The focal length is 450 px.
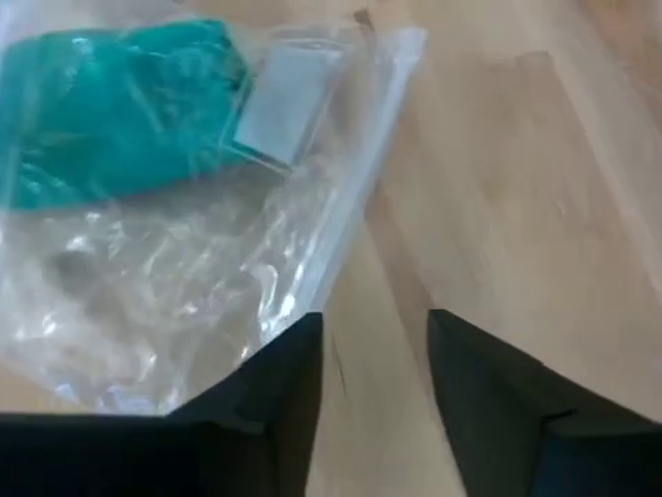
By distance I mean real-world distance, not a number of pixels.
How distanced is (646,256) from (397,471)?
0.12m

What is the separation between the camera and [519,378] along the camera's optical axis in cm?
6.8

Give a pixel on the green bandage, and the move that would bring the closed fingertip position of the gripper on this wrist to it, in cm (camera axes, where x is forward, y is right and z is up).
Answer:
(97, 104), offset (6.9, -10.4, 7.7)

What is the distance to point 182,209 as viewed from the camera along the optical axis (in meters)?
0.18

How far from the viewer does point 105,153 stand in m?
0.18

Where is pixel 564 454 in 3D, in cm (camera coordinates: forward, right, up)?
(5.3, 2.8, -2.5)

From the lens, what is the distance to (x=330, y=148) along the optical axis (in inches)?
6.98

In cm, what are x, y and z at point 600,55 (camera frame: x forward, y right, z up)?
(17.0, 10.4, 7.4)

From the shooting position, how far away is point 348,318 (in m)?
0.17

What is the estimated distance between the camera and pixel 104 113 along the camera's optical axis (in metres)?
0.18

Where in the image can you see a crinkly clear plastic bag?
[153,276]

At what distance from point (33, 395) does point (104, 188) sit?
3.45 inches

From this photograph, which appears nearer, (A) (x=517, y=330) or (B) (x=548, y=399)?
(B) (x=548, y=399)

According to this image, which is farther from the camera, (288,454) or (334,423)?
(334,423)

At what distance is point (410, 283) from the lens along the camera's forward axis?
0.17 metres

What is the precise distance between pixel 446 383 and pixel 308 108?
126 millimetres

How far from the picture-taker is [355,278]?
17.0 centimetres

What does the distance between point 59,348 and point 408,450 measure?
0.468 feet

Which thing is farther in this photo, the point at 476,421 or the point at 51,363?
the point at 51,363
